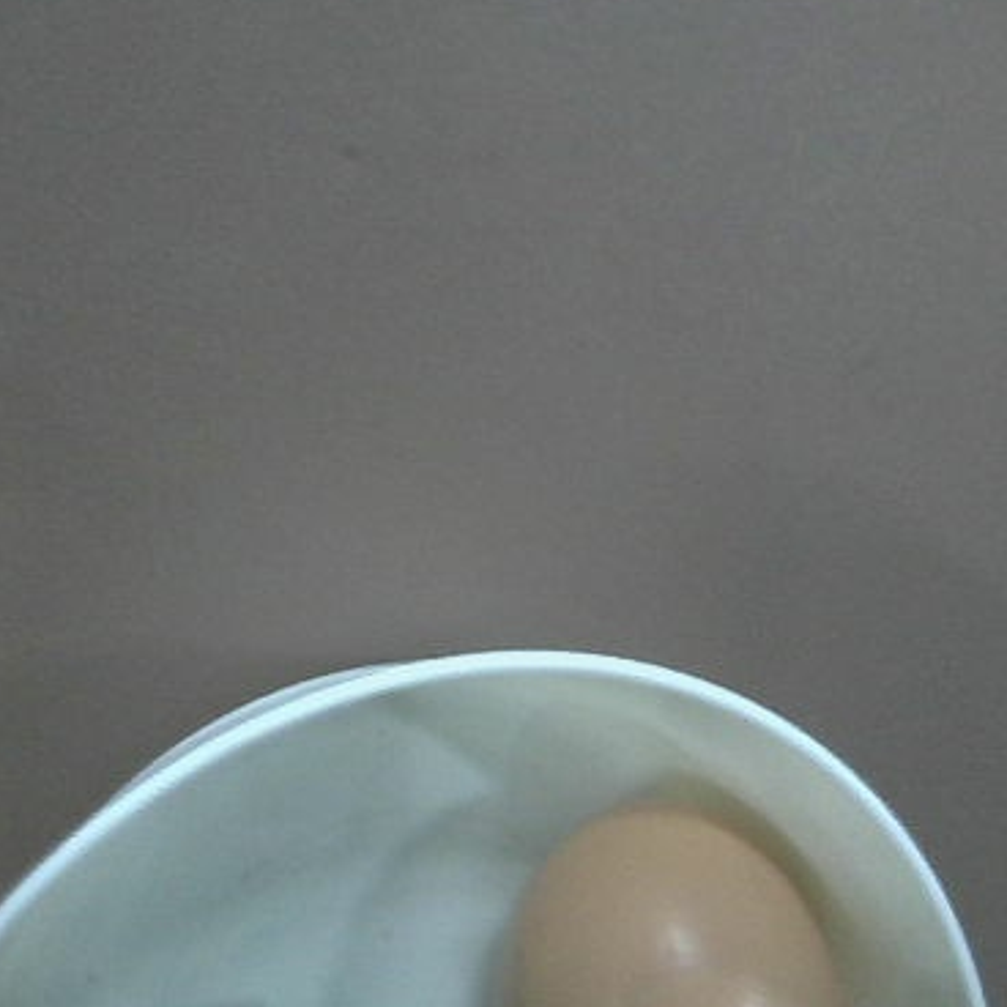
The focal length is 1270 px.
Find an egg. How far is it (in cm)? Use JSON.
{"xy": [671, 934], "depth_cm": 15.0}
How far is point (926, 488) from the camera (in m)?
0.196
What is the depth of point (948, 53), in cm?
19.4
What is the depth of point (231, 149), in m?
0.160
